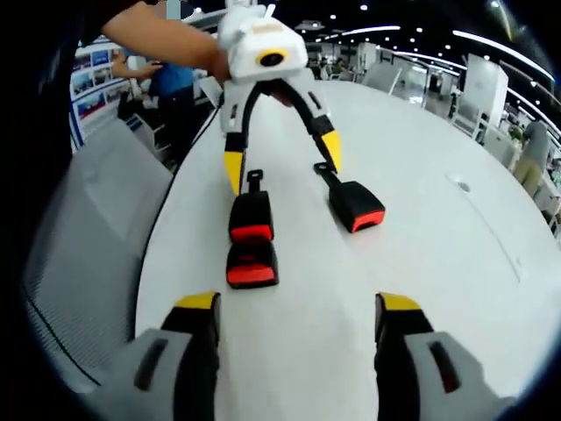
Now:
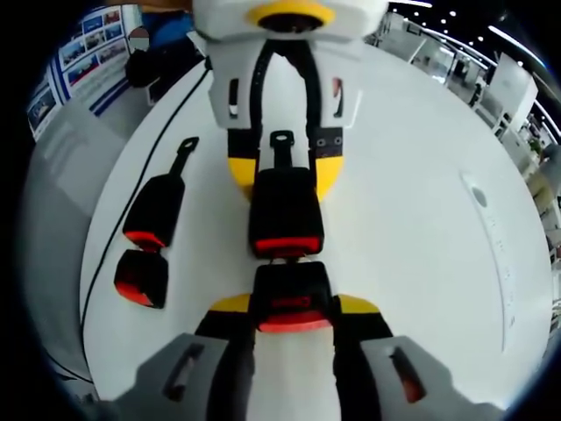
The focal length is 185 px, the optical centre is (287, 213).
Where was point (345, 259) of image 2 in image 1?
[392, 230]
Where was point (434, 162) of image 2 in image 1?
[426, 171]
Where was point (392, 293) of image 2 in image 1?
[424, 245]
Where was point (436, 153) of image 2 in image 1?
[426, 164]
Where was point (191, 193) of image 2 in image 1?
[275, 206]
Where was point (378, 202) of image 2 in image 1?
[398, 198]
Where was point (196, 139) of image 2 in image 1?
[259, 170]
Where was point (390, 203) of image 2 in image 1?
[405, 198]
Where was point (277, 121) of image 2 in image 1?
[317, 157]
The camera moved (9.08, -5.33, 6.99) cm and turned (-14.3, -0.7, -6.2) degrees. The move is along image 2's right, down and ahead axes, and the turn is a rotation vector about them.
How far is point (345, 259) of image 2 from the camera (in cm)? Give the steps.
In image 1: (392, 230)
Lens distortion: too large to triangulate
Estimated depth ≈ 14.0 cm
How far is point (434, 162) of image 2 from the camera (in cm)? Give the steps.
In image 1: (426, 171)
Lens distortion: too large to triangulate
Estimated depth ≈ 19.7 cm
